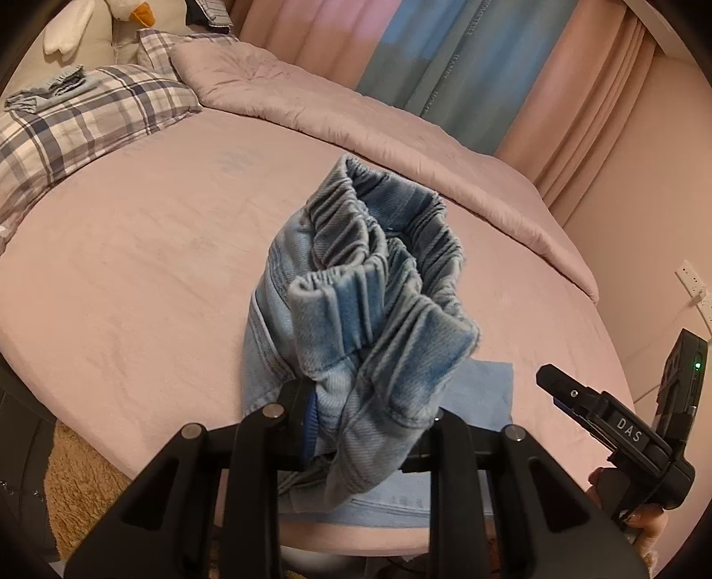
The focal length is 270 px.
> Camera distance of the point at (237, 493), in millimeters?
roughly 44 millimeters
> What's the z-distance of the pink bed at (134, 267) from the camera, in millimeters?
roughly 202 millimeters
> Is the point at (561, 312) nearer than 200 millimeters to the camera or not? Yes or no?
no
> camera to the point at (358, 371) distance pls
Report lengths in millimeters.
roughly 83 millimeters
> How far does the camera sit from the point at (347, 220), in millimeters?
roughly 97 millimeters
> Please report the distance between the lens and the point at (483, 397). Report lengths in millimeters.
roughly 247 millimeters
